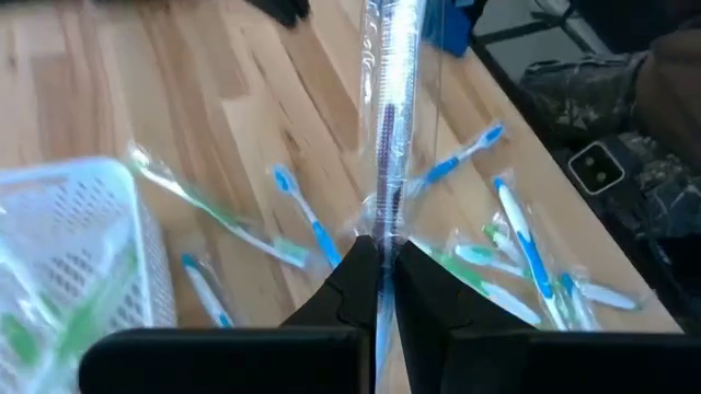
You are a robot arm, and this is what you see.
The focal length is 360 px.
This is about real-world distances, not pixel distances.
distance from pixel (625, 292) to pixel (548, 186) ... 12.1 cm.
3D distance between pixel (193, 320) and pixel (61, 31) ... 35.3 cm.
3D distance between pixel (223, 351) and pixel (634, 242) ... 43.4 cm.
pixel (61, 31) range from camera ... 38.0 cm.
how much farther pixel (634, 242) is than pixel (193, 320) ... 7.7 cm.
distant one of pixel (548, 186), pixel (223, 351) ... Pixel (548, 186).
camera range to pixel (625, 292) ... 32.9 cm.
